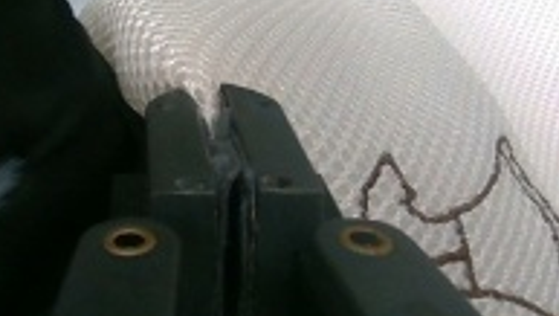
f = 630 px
> When you look at this photo, can you tell me which of the two, point column 154, row 302 or point column 490, row 39, is positioned farther away from the camera that took it?
1. point column 490, row 39
2. point column 154, row 302
1
> Point column 557, row 192 closer than 40 cm to the lens?
1. No
2. Yes
2
> Looking at this photo, would you say point column 270, row 259 is nearer to the camera than point column 398, row 201?
1. No
2. Yes
2
> How far apart, point to point, are point column 398, row 201 and point column 163, row 276?
1. 14 cm
2. 3 cm
3. 7 cm
1
> What is the distance between the camera and point column 186, row 172?
1. 6 cm
2. 8 cm
3. 12 cm
2
> Between point column 154, row 302 and point column 270, row 259, what's the distance?
1. 4 cm
2. 2 cm
2
> Along the viewing direction, how far away is point column 163, row 276?
1. 4 cm
2. 19 cm
3. 7 cm
4. 11 cm
3
